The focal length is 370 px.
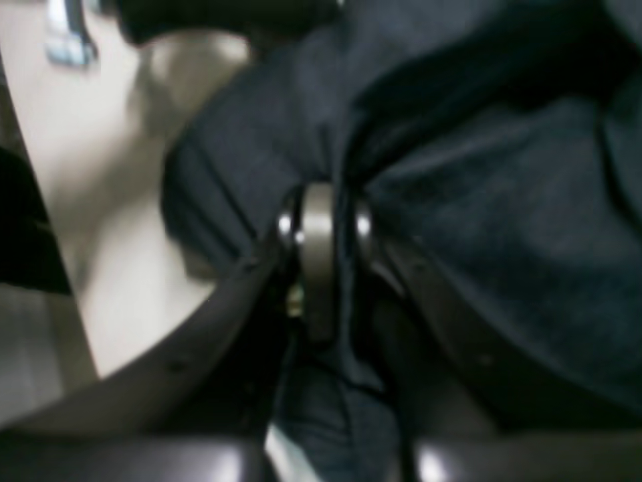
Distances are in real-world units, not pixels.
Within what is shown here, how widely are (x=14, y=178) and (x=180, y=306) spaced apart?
2.725 feet

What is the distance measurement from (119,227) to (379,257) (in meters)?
0.18

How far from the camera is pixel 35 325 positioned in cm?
132.2

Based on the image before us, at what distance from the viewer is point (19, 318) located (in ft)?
4.24

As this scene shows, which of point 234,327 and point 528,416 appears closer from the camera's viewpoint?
point 528,416

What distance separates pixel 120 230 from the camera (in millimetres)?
219

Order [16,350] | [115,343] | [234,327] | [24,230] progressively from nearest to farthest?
[234,327]
[115,343]
[24,230]
[16,350]

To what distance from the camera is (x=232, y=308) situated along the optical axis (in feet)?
0.24

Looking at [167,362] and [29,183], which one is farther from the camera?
[29,183]

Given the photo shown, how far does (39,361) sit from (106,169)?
1398 millimetres

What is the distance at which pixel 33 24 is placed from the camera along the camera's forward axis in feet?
1.02

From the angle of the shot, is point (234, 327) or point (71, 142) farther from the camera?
point (71, 142)

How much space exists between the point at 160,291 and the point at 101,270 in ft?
0.16

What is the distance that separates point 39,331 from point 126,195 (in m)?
1.45

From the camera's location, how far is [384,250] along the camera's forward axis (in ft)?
0.30

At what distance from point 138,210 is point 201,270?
6.2 cm

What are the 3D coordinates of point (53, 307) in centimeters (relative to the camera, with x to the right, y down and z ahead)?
(-98.2, 24.5, 138.9)

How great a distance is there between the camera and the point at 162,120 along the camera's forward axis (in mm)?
224

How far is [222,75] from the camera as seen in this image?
0.21 m

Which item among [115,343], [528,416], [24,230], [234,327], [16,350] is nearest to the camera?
[528,416]

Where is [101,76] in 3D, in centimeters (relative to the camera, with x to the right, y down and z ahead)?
(-15.0, -11.3, 25.7)

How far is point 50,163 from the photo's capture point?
0.854ft

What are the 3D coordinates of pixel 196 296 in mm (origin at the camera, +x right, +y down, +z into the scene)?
(-62, 28, 186)
